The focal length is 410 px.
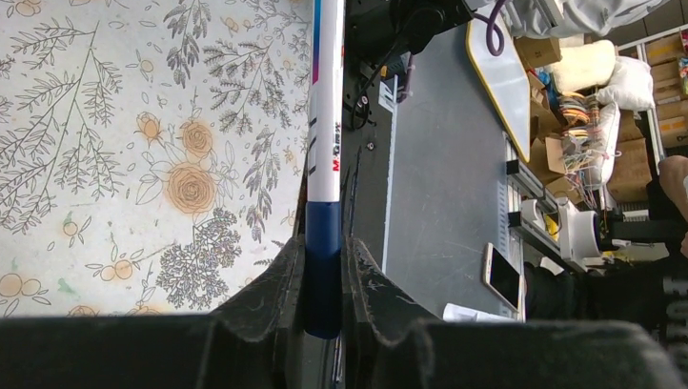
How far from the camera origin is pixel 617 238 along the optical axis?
37.39 inches

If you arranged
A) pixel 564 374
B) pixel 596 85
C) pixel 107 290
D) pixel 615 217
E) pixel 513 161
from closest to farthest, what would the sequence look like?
1. pixel 564 374
2. pixel 107 290
3. pixel 513 161
4. pixel 615 217
5. pixel 596 85

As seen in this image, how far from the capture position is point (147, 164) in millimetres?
293

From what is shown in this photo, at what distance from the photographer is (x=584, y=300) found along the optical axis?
3.327 ft

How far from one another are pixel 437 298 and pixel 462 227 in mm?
140

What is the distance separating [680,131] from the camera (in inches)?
131.83

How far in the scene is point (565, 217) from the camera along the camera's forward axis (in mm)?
994

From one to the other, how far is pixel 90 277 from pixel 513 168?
77.8 cm

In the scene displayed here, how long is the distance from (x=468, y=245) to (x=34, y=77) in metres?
0.586

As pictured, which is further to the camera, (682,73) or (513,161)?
(682,73)

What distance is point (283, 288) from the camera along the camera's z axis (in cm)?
9.1

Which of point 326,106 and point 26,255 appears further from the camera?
point 26,255

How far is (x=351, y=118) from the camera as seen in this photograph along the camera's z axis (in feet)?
1.546

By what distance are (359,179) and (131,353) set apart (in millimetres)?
443

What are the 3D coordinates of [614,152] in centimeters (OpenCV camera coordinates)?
(209.4, -32.9, 319.8)

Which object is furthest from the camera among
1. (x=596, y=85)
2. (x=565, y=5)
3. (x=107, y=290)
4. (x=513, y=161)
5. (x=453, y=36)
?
(x=596, y=85)

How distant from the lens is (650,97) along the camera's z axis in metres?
3.298

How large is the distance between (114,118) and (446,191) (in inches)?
18.61

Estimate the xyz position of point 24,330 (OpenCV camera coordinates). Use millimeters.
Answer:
(-26, 11, 33)

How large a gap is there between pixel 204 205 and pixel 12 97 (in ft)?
0.456

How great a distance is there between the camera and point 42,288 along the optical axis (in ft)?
0.771

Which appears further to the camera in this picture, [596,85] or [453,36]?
[596,85]

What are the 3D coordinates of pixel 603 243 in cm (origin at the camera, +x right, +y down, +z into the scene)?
(60.9, 11.5, 96.7)
